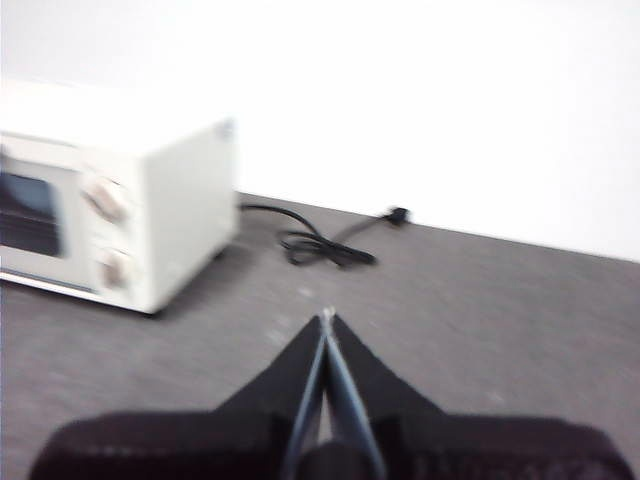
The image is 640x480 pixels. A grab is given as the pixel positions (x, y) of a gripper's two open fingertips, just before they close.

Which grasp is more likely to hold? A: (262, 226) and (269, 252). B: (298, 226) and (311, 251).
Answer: B

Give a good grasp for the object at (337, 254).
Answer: [[280, 248], [295, 226]]

